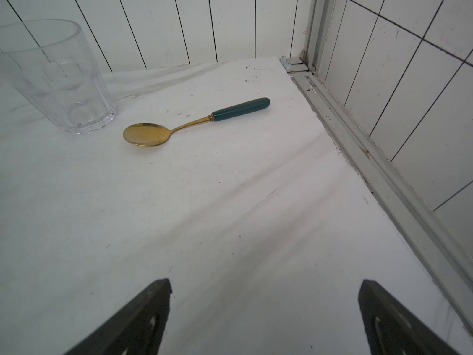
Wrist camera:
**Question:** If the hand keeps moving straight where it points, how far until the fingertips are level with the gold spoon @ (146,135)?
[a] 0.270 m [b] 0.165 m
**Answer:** [b]

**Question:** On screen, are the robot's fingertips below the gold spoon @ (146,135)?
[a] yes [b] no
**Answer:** [a]

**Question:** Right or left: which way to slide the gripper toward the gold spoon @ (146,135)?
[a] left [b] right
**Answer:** [a]

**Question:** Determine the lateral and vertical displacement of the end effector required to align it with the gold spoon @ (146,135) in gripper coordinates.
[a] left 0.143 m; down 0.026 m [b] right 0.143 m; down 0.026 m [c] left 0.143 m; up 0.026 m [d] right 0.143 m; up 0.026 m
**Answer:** [c]

